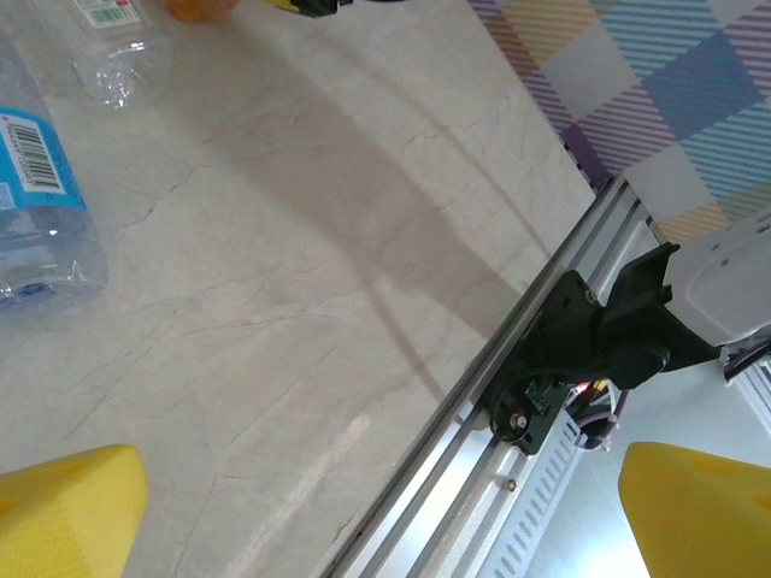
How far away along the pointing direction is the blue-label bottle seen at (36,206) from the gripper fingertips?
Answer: 5.2 inches in the pointing direction.
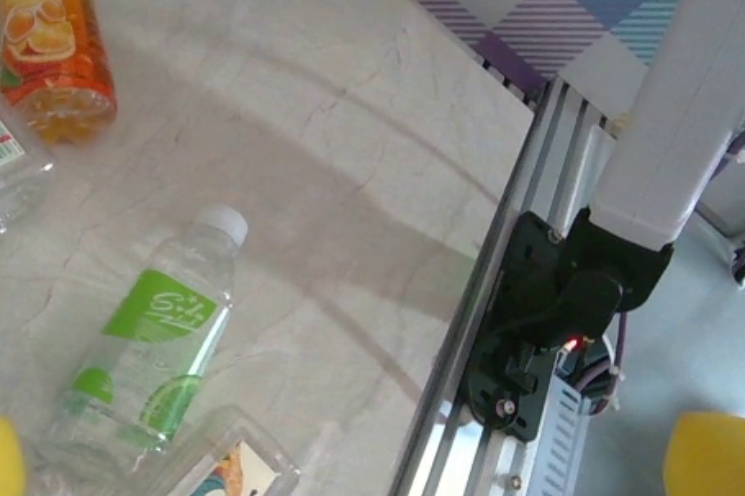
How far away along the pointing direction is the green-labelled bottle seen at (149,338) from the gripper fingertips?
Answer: 7.5 inches in the pointing direction.
